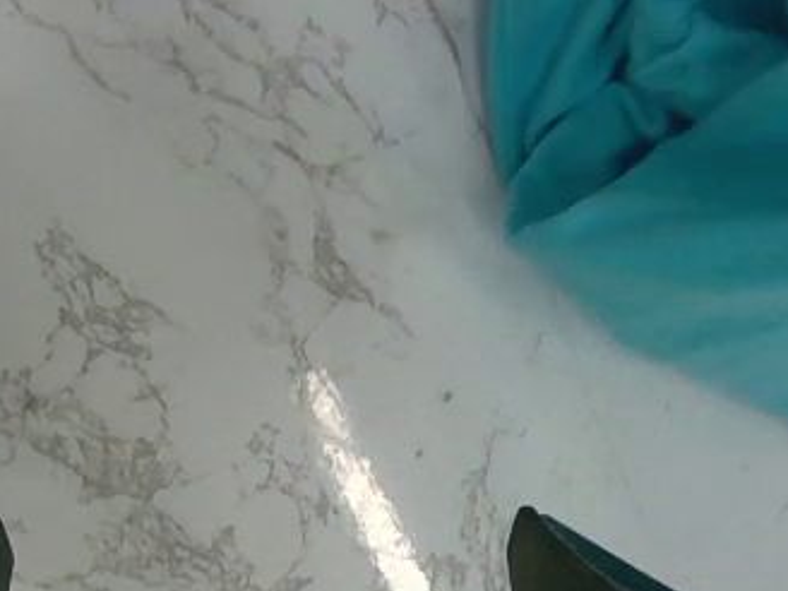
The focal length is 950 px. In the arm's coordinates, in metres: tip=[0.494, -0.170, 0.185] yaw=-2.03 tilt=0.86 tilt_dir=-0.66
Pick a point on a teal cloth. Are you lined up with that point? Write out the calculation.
Teal cloth: pixel (755, 92)
Where the gripper would land, going straight down: (141, 456)
Offset right in the picture ≈ 0.159 m
Offset up in the picture ≈ 0.103 m
Picture right, in the arm's axes = (cos(yaw), sin(yaw)) = (cos(-2.03), sin(-2.03)) = (-0.443, -0.896)
Picture up, in the arm's axes = (-sin(yaw), cos(yaw)) = (0.896, -0.443)
Move = offset right * picture right + offset up * picture up = 0.159 * (-0.443, -0.896) + 0.103 * (0.896, -0.443) = (0.022, -0.188) m
Goal = tip + move = (0.494, -0.170) + (0.022, -0.188) = (0.516, -0.358) m
Length of the move = sqrt(0.022^2 + (-0.188)^2) = 0.189 m
Lined up (within 0.02 m)? 0.189 >= 0.02, so no
